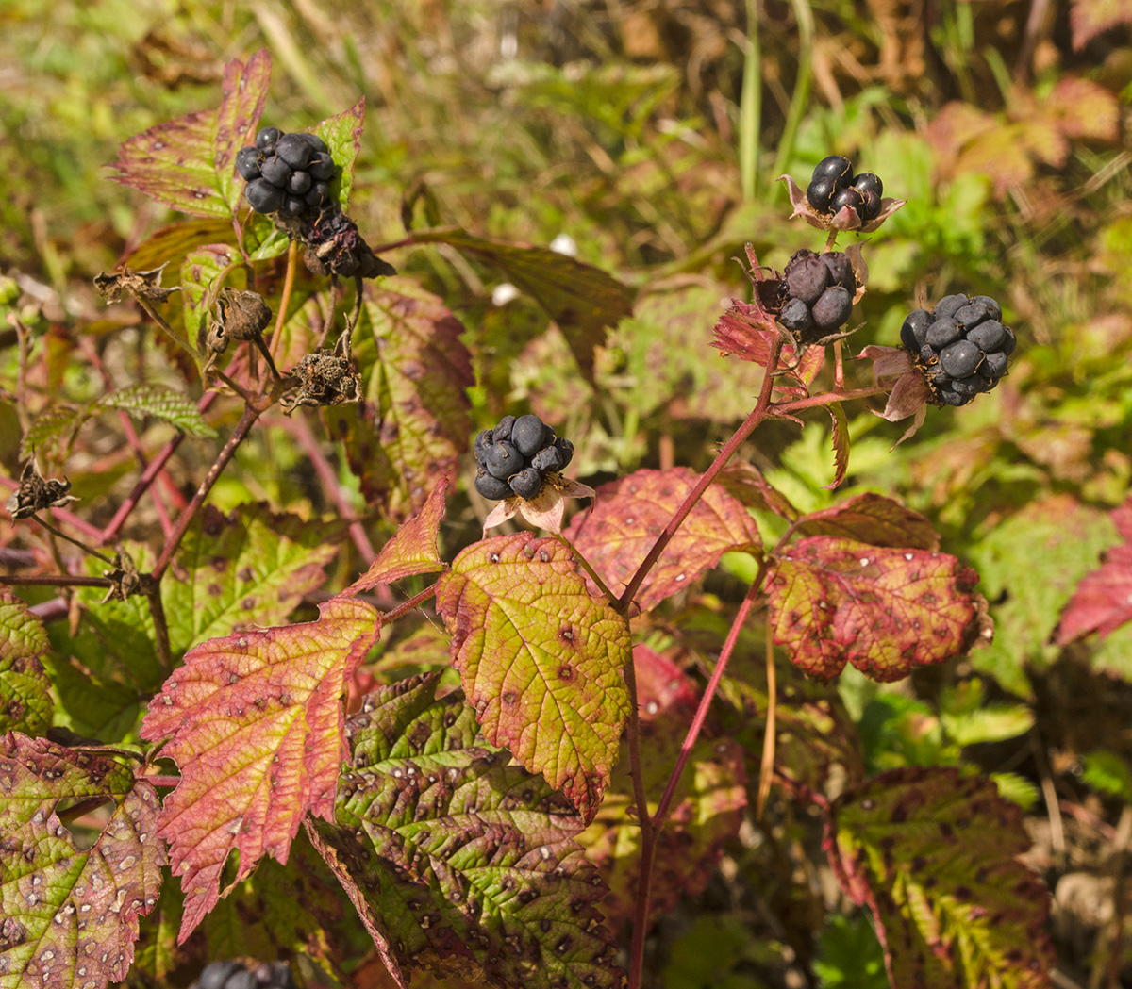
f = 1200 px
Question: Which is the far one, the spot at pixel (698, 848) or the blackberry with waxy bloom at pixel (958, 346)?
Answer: The spot at pixel (698, 848)

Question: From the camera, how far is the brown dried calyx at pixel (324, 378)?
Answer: ~6.5 inches

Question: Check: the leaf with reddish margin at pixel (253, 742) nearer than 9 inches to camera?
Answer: Yep

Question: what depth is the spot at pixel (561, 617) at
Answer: ~6.2 inches

